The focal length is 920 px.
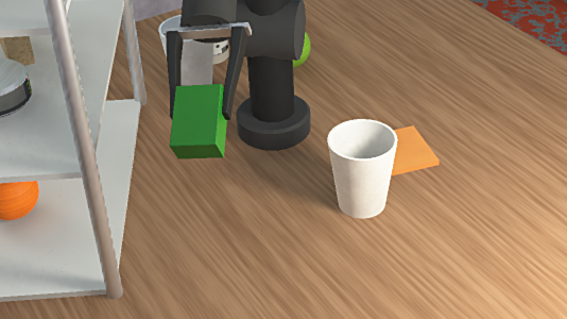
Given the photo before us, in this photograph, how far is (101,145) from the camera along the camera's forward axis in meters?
1.294

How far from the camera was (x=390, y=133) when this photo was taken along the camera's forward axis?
3.721 feet

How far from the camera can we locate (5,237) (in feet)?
3.766

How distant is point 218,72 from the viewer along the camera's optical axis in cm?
144.9

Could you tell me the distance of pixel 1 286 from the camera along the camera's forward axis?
3.543 feet

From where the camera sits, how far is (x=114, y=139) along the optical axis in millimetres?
1303

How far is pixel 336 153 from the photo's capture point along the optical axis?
1100mm

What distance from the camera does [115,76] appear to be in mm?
1454

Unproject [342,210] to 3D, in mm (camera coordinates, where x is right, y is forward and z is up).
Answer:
(75, 1167, -64)

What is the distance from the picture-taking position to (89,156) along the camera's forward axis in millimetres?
944

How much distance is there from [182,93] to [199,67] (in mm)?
434

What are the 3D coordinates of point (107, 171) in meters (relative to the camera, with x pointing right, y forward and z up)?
(-0.236, 1.245, -0.016)

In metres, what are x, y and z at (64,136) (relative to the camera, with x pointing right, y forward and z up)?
(-0.241, 1.017, 0.025)
